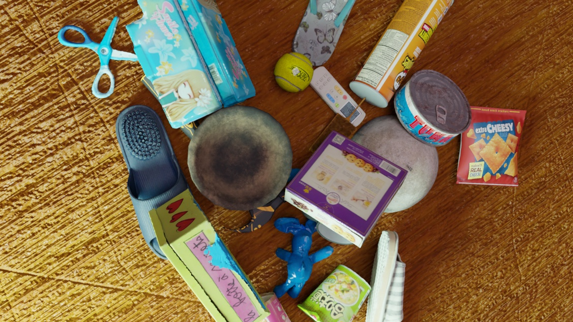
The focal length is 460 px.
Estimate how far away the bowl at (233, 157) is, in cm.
73.5
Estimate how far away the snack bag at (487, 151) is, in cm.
86.9
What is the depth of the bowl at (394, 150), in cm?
82.1
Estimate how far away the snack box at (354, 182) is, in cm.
74.4
